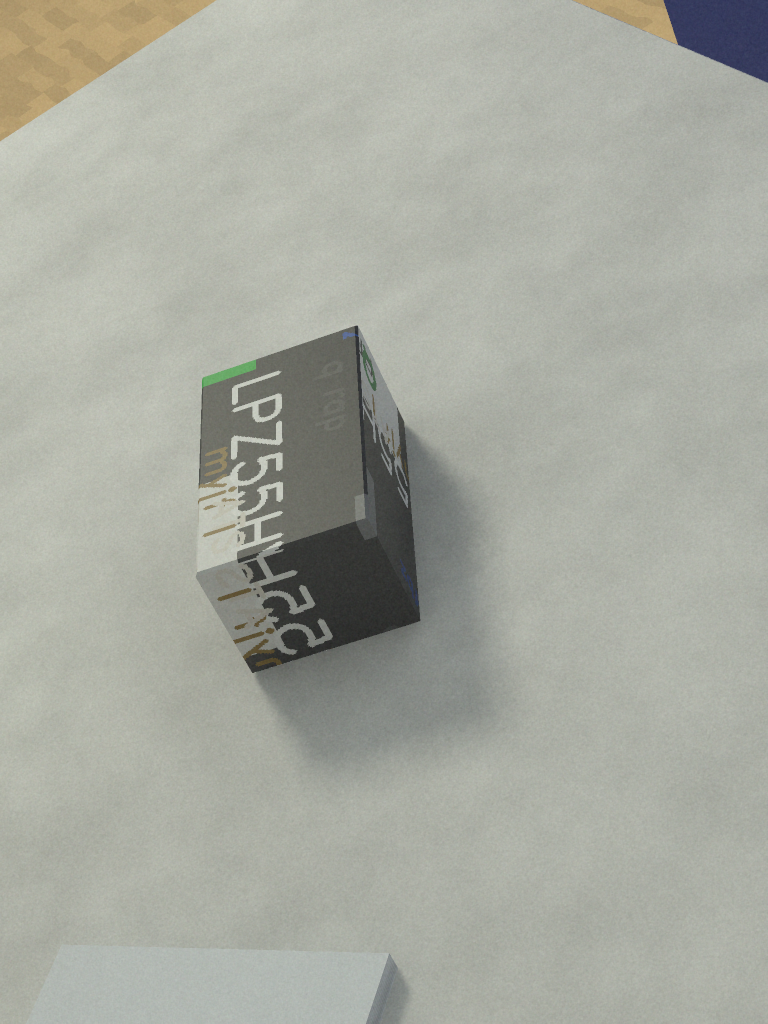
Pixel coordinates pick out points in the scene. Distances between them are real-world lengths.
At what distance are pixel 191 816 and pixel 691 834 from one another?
138 mm

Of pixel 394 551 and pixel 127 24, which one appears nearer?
pixel 394 551

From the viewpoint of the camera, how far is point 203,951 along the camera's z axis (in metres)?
0.539

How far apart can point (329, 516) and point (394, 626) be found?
3.9 centimetres

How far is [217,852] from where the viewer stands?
22.44 inches

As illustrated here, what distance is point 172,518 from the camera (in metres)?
0.682

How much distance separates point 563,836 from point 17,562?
234 mm

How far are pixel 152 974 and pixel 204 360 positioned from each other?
0.843 feet

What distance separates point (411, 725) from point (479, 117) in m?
0.287

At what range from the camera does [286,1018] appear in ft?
1.687

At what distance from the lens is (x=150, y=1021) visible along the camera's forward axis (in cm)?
52.9

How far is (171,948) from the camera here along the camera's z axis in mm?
543

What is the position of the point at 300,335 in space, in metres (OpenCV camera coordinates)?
(-0.027, -0.058, 0.729)

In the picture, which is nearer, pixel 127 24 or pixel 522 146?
pixel 522 146

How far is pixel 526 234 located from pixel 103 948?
28.6cm

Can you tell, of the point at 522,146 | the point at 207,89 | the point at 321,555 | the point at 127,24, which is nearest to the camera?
the point at 321,555

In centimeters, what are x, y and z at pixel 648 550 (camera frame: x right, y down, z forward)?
(7.0, 1.0, 59.3)

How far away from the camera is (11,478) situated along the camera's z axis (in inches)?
28.75

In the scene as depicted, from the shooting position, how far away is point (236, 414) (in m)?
0.638

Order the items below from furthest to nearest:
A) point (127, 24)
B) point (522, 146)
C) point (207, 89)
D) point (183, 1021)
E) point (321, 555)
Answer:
1. point (127, 24)
2. point (207, 89)
3. point (522, 146)
4. point (321, 555)
5. point (183, 1021)

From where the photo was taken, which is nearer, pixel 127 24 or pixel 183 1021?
pixel 183 1021

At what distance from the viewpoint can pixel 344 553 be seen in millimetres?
588

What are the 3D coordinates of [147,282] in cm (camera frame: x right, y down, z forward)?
(-8.3, -8.1, 78.9)
